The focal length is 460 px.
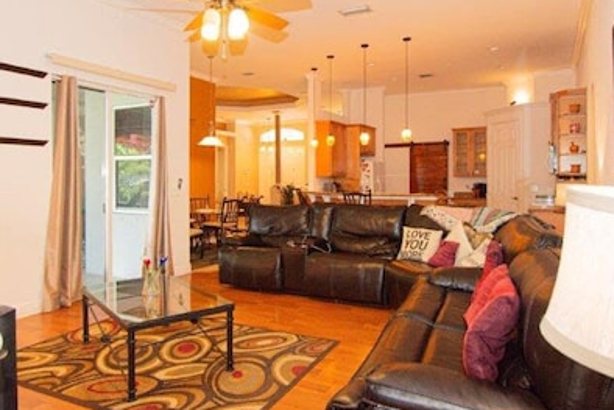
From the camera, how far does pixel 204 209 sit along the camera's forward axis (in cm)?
828

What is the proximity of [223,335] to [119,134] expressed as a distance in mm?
2946

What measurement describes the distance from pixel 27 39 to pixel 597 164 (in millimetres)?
5238

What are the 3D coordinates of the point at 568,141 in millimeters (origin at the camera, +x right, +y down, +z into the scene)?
(3315, -832, 6016)

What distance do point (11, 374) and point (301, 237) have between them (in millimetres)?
4159

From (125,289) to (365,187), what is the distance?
693 centimetres

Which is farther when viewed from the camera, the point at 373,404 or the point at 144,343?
the point at 144,343

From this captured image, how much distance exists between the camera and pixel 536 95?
842cm

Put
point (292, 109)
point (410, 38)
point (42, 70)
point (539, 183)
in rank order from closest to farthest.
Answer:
point (42, 70) → point (410, 38) → point (539, 183) → point (292, 109)

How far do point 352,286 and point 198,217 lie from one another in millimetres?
4426

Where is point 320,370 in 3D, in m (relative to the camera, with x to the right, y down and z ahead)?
(0.08, 1.07, 3.10)

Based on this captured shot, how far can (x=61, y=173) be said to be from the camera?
427 centimetres

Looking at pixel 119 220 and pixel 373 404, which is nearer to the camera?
pixel 373 404

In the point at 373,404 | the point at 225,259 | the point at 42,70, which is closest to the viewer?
the point at 373,404

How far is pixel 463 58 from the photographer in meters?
7.33

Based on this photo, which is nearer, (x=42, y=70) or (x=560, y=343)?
(x=560, y=343)

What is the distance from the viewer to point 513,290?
1.87 m

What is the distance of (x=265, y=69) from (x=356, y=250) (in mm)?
4009

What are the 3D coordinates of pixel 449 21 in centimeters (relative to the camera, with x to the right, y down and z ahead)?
(173, -225, 559)

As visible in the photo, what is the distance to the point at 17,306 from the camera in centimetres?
407

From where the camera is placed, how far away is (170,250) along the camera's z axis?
549cm

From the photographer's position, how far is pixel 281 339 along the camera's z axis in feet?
11.9

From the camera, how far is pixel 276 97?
1066 cm
